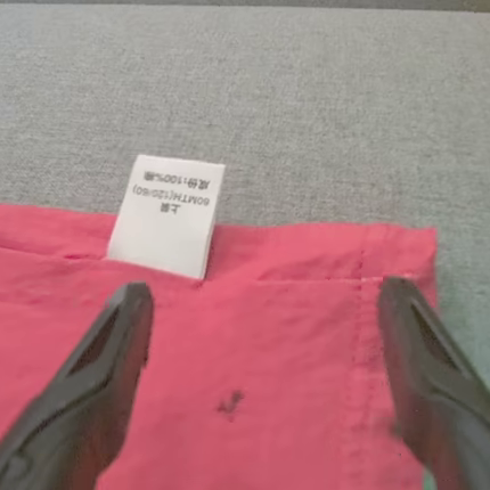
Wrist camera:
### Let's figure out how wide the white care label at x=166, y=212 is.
roughly 2.7 cm

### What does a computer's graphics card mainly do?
It processes and produces the images shown on the screen.

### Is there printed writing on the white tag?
Yes, the white tag has printed writing on it.

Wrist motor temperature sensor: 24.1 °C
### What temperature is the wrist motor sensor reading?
24.1 °C

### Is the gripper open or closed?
The gripper is open.

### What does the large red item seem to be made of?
It seems to be made of woven fabric.

